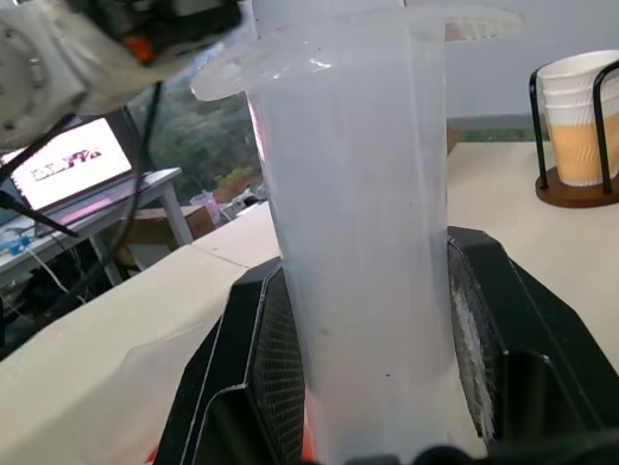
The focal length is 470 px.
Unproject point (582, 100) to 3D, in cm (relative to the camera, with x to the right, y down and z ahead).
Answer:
(25.2, -12.2, 42.6)

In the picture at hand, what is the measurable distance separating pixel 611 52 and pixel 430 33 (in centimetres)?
48.0

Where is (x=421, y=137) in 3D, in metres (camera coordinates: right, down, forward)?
(0.018, -0.016, 0.077)

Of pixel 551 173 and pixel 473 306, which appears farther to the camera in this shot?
pixel 551 173

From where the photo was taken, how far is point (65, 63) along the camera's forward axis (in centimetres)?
21.4

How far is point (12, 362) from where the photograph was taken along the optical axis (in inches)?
20.45

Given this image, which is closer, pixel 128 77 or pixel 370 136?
pixel 370 136

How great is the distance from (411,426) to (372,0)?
0.251 feet

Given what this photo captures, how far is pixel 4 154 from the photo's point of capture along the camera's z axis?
240mm

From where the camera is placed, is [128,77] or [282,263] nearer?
[282,263]

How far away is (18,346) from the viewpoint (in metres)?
0.549

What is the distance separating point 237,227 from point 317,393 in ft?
2.144

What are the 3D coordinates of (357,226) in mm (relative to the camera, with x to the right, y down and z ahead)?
(8, -1, 79)

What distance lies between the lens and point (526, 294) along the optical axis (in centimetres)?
6.8

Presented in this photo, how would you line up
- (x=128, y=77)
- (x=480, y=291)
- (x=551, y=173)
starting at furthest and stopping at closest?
(x=551, y=173)
(x=128, y=77)
(x=480, y=291)

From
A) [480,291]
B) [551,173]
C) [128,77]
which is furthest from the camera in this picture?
[551,173]

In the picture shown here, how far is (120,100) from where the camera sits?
24.3 cm

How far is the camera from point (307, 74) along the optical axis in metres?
0.075

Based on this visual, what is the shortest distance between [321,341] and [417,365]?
18mm

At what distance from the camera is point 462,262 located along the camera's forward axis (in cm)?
7.7

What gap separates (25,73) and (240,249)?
1.497ft

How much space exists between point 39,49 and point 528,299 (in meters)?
0.228

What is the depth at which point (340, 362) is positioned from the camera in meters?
0.086
